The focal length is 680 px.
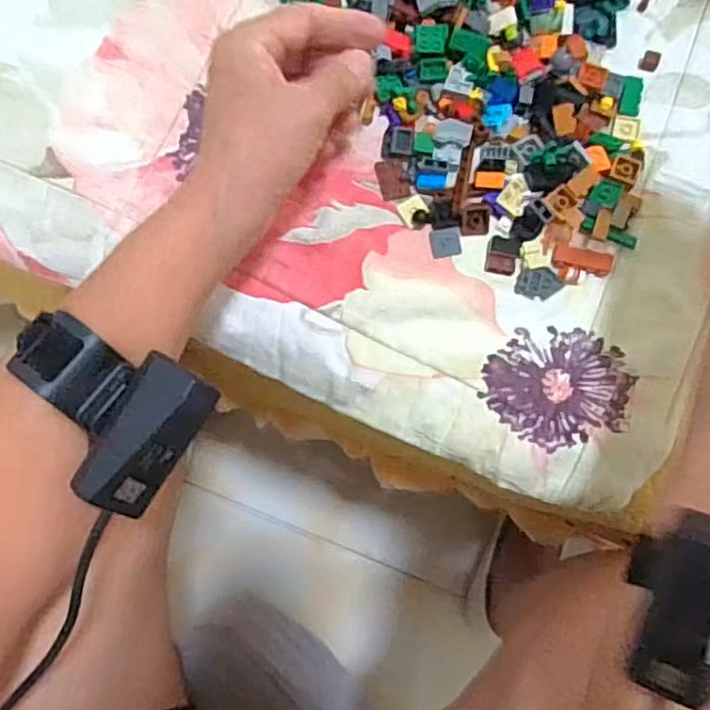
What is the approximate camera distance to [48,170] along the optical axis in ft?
1.317

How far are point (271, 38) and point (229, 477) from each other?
59.1 centimetres

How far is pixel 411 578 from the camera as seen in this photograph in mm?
797

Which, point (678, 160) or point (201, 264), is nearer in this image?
point (201, 264)

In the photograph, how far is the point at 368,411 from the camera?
0.402 meters

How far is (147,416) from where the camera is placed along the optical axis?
28.3 centimetres

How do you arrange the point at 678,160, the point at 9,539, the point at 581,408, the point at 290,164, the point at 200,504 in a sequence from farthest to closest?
the point at 200,504 → the point at 678,160 → the point at 581,408 → the point at 290,164 → the point at 9,539

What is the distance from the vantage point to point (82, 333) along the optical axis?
0.297m

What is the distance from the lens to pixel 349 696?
662mm

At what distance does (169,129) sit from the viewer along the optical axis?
411 millimetres

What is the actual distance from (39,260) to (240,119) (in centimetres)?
17.4

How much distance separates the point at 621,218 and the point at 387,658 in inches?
23.44

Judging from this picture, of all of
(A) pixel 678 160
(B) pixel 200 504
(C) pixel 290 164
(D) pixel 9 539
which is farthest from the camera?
(B) pixel 200 504

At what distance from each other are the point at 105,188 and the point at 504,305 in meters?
0.240

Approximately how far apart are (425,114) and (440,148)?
0.093ft

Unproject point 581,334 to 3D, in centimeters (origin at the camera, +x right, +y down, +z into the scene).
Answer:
(12.7, -1.0, 39.0)

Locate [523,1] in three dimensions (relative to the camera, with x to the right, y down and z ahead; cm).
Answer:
(9.9, -20.9, 42.4)

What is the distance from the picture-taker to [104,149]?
0.404m

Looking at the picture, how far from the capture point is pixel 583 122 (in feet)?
1.355

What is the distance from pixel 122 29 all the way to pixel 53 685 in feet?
1.253

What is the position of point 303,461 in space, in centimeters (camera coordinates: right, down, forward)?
(-6.4, 13.3, 83.0)

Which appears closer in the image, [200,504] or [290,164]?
[290,164]

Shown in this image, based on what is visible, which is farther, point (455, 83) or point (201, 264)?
point (455, 83)
